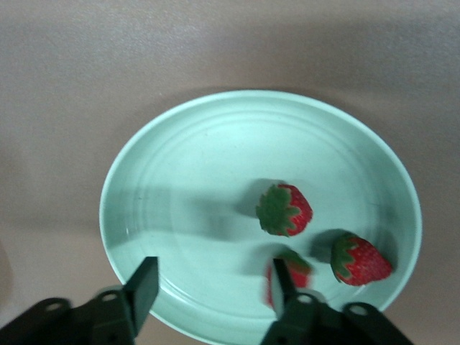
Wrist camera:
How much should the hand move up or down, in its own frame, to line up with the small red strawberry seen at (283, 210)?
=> up 0.042 meters
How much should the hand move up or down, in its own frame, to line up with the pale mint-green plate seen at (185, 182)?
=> up 0.055 meters
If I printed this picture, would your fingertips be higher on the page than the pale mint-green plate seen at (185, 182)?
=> no
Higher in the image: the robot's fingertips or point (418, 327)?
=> the robot's fingertips
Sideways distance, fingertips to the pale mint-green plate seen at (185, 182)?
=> left 0.020 meters
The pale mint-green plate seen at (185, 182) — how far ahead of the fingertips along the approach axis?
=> ~0.024 meters
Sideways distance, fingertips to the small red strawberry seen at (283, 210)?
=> right 0.040 meters
